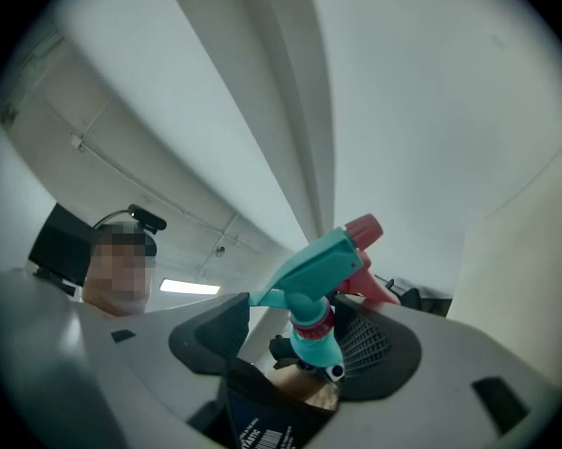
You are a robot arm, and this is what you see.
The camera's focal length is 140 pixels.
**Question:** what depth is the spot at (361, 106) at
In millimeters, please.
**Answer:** That's 260 millimeters.

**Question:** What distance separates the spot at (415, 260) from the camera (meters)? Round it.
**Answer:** It's about 0.66 meters away.

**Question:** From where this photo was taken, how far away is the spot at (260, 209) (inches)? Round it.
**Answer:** Approximately 44 inches.

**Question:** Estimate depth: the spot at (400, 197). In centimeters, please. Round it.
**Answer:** About 42 centimeters from the camera.

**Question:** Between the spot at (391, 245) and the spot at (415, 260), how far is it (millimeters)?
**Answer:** Approximately 201 millimeters.

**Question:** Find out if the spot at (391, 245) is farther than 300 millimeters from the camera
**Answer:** yep

